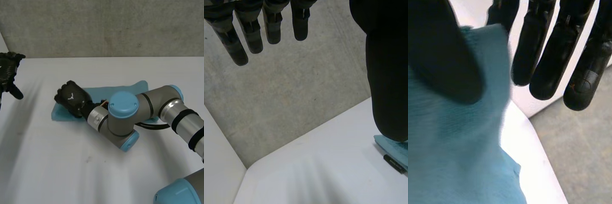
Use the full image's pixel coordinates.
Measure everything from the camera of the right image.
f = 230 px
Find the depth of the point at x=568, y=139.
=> 66.5 centimetres
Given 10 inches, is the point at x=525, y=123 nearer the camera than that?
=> no
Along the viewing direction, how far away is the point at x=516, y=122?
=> 60.7 centimetres
